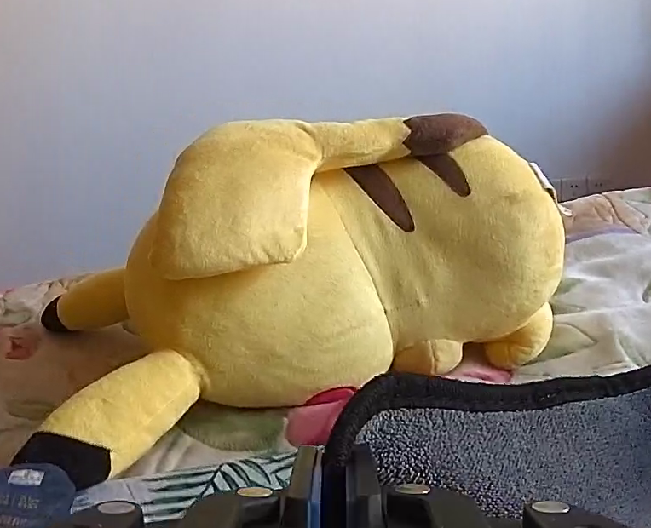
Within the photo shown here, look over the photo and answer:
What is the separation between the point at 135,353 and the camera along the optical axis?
572 mm

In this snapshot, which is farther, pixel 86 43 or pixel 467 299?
pixel 86 43

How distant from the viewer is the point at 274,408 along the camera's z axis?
47.6 centimetres

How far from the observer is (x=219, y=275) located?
446 mm

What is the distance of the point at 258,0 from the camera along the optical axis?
1337mm

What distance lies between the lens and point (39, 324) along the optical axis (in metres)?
0.64

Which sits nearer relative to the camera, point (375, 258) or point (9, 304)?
point (375, 258)

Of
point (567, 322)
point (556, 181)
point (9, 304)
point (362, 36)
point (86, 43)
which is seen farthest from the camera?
point (556, 181)

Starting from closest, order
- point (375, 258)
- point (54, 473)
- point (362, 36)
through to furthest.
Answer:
point (54, 473) < point (375, 258) < point (362, 36)

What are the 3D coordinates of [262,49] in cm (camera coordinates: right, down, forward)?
(-14.4, -48.7, 137.8)

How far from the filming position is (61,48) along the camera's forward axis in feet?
4.22

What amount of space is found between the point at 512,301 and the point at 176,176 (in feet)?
0.95

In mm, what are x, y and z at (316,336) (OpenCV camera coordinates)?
(-7, 54, 467)

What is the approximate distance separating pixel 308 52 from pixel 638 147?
37.37 inches

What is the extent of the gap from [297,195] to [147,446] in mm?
208

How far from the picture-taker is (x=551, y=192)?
0.53m

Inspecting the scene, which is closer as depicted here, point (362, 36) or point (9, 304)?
point (9, 304)

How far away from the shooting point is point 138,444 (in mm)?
401

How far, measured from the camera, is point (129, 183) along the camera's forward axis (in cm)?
142.8

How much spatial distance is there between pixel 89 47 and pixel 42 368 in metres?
0.98

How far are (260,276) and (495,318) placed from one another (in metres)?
0.20

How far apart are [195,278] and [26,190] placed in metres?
1.15

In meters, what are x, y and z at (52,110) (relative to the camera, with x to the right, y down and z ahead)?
(-0.624, -0.361, 1.333)
